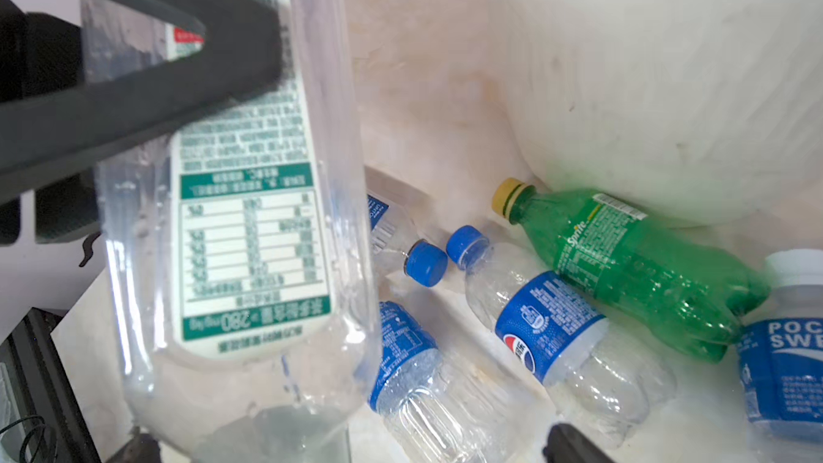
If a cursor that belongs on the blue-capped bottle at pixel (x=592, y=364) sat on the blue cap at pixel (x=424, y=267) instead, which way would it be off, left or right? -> left
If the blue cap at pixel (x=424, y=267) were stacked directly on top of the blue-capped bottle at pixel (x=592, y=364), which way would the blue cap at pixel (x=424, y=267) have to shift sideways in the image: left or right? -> right
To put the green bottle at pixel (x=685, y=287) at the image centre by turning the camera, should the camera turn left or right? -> right
